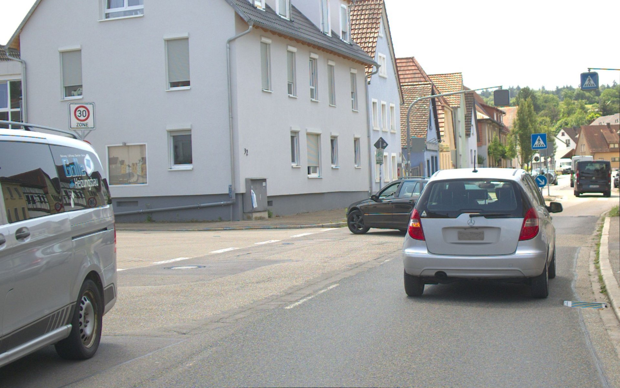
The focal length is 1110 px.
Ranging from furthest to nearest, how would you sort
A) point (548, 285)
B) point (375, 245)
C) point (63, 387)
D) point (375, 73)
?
point (375, 73) > point (375, 245) > point (548, 285) > point (63, 387)

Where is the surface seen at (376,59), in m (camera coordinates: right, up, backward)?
(3.05, 5.79, -49.25)

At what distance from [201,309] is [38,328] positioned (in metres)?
4.98

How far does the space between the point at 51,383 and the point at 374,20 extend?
47.4 m

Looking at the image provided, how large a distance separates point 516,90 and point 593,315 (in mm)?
47500

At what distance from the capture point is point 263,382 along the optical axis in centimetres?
826

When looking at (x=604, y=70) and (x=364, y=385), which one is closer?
(x=364, y=385)

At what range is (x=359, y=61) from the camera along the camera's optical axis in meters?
47.9

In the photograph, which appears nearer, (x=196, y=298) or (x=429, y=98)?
(x=196, y=298)

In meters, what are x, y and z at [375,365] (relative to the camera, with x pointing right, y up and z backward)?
(0.55, -1.41, -9.00)

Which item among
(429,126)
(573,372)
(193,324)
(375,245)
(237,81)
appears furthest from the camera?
(429,126)

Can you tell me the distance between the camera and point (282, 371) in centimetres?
862

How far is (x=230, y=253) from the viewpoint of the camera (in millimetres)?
22674

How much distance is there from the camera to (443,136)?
68518mm

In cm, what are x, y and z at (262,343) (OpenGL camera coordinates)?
(-41, -140, -1016)

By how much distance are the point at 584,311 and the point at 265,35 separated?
85.0 ft

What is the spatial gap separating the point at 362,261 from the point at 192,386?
11737 mm

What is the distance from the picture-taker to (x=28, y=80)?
47729mm

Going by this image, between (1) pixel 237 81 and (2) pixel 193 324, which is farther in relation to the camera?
(1) pixel 237 81

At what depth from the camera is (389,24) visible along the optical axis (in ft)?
177

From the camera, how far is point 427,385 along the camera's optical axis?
26.6ft

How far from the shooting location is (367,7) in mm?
55145

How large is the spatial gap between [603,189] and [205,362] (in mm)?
52103
